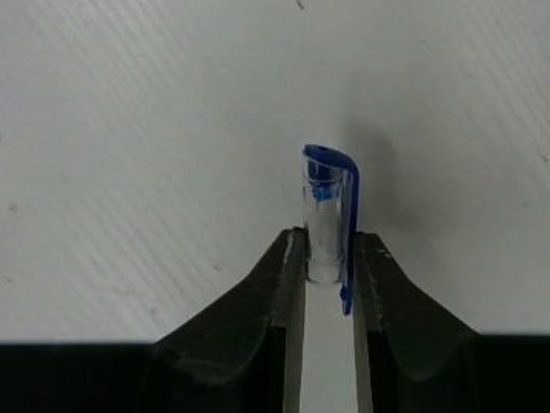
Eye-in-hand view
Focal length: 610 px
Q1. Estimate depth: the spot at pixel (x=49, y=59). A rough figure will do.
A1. 15 cm

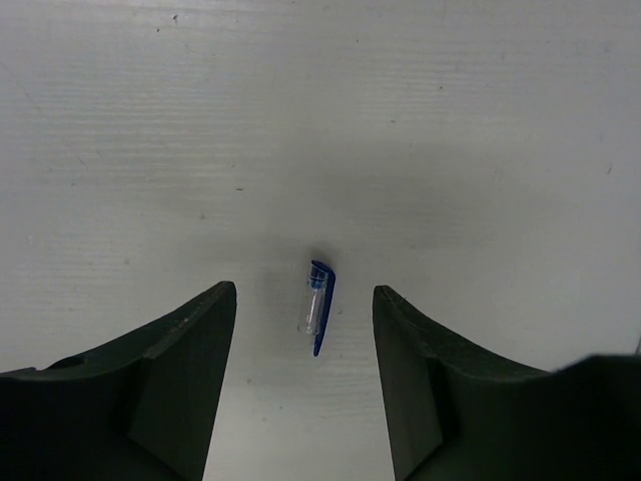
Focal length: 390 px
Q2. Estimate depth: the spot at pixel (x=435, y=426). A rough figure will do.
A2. 7 cm

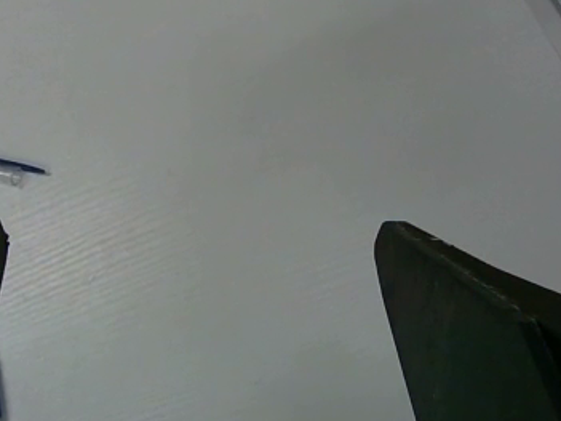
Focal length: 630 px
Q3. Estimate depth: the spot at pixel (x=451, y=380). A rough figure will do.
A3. 11 cm

